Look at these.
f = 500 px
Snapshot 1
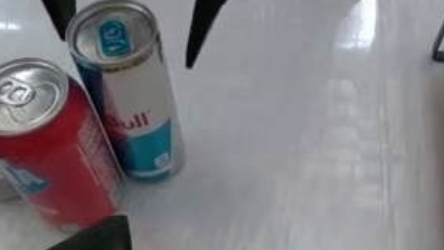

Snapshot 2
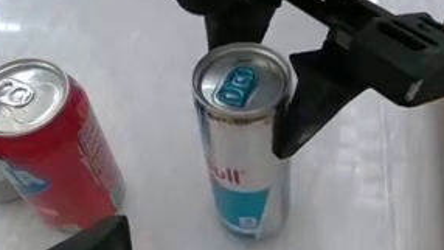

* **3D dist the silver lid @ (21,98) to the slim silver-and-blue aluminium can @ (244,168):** 126 millimeters
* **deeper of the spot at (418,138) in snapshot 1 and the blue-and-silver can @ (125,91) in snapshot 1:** The spot at (418,138) in snapshot 1
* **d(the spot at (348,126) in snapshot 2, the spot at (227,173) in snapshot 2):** 167 millimeters
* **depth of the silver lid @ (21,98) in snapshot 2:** 278 millimeters
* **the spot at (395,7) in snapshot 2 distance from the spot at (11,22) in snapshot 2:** 369 millimeters
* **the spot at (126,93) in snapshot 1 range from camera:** 298 millimeters
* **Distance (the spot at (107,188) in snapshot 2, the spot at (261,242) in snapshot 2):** 113 millimeters
